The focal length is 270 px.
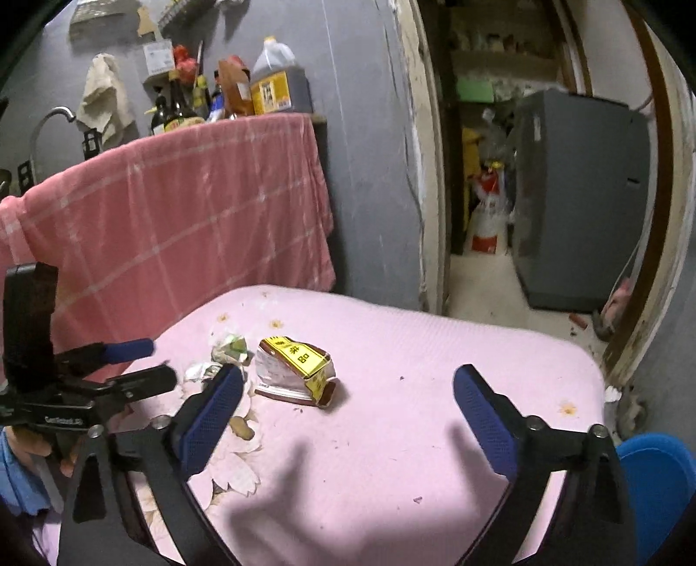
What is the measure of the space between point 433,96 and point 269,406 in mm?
627

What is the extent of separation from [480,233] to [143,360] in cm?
154.0

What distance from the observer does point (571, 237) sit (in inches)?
26.97

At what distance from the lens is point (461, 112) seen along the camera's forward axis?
115.2 cm

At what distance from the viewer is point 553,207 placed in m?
0.673

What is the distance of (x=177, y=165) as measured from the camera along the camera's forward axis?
0.275 meters

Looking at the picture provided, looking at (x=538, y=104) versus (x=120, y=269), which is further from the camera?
(x=538, y=104)

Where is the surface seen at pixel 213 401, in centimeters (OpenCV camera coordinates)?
(-4.6, 3.9, 8.0)

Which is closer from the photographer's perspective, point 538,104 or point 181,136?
point 181,136

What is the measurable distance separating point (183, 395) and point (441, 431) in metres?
0.214

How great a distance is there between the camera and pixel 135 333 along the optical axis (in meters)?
0.270

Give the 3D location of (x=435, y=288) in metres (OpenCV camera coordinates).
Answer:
(0.240, -0.007, 0.682)

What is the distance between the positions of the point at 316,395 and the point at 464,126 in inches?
61.33

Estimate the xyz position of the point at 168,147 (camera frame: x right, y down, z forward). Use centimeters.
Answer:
(-22.9, -18.6, 25.4)

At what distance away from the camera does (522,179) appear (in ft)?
3.151

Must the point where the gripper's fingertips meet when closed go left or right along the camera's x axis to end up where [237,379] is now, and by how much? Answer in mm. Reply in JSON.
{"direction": "left", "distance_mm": 47}

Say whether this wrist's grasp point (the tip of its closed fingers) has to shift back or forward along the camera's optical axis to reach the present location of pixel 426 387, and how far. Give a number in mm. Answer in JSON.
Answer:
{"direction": "forward", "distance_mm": 53}

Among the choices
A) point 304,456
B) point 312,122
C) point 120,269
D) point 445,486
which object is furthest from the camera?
point 312,122

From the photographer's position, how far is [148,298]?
28.2 cm

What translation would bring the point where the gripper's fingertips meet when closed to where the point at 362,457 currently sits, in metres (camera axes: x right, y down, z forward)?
(0.010, 0.067, 0.014)

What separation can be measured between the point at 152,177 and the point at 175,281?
0.146 m

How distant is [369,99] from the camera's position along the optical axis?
48.1 centimetres

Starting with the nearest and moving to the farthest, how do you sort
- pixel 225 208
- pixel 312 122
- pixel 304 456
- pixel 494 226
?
pixel 304 456
pixel 225 208
pixel 312 122
pixel 494 226

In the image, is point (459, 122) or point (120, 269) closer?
point (120, 269)

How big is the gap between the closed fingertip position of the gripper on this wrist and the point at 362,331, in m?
0.124

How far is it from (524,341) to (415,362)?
0.104 meters

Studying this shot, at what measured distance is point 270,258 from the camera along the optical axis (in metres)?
0.476
